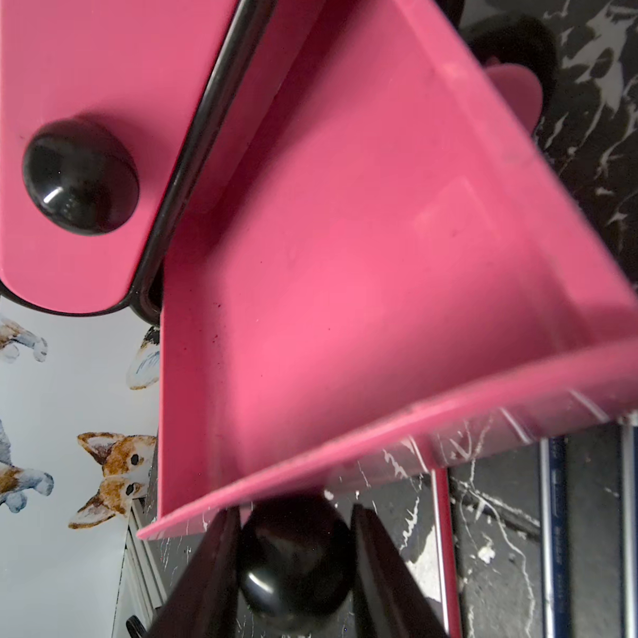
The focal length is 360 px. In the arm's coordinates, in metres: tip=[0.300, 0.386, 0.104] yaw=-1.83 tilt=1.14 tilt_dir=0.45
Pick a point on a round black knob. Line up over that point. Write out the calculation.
Round black knob: pixel (294, 568)
Where the gripper would land: (485, 500)
Gap right in the picture ≈ 0.016 m (measured parallel to the ground, though from here the point appears left of the landing spot)
Gap up in the picture ≈ -0.003 m
Picture right, in the arm's axes = (cos(yaw), sin(yaw)) = (cos(-1.83), sin(-1.83)) = (-0.256, -0.967)
Picture up, in the arm's axes = (-sin(yaw), cos(yaw)) = (0.967, -0.256)
Move = gap right * picture right + gap up * picture up = 0.016 * (-0.256, -0.967) + (-0.003) * (0.967, -0.256) = (-0.007, -0.015) m
Target = tip + move = (0.300, 0.386) + (-0.007, -0.015) = (0.293, 0.371) m
Length of the move = sqrt((-0.007)^2 + (-0.015)^2) = 0.017 m
Lined up before the move (within 0.02 m)? 0.017 < 0.02, so yes
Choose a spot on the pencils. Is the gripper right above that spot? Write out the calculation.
Pencils: pixel (631, 525)
Where the gripper would land: (485, 500)
Gap right in the picture ≈ 0.046 m
Gap up in the picture ≈ -0.001 m
Picture right, in the arm's axes = (cos(yaw), sin(yaw)) = (cos(-1.83), sin(-1.83)) = (-0.256, -0.967)
Picture up, in the arm's axes = (-sin(yaw), cos(yaw)) = (0.967, -0.256)
Move = gap right * picture right + gap up * picture up = 0.046 * (-0.256, -0.967) + (-0.001) * (0.967, -0.256) = (-0.013, -0.044) m
Target = tip + move = (0.300, 0.386) + (-0.013, -0.044) = (0.287, 0.342) m
Length of the move = sqrt((-0.013)^2 + (-0.044)^2) = 0.046 m
Lined up (within 0.02 m)? 0.046 >= 0.02, so no
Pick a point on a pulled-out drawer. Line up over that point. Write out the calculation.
Pulled-out drawer: pixel (354, 248)
Where the gripper would land: (485, 500)
Gap right in the picture ≈ 0.012 m (measured parallel to the ground, though from here the point appears left of the landing spot)
Gap up in the picture ≈ 0.077 m
Picture right, in the arm's axes = (cos(yaw), sin(yaw)) = (cos(-1.83), sin(-1.83)) = (-0.256, -0.967)
Picture up, in the arm's axes = (-sin(yaw), cos(yaw)) = (0.967, -0.256)
Move = gap right * picture right + gap up * picture up = 0.012 * (-0.256, -0.967) + 0.077 * (0.967, -0.256) = (0.071, -0.031) m
Target = tip + move = (0.300, 0.386) + (0.071, -0.031) = (0.371, 0.355) m
Length of the move = sqrt(0.071^2 + (-0.031)^2) = 0.077 m
Lined up before the move (within 0.02 m)? 0.077 >= 0.02, so no
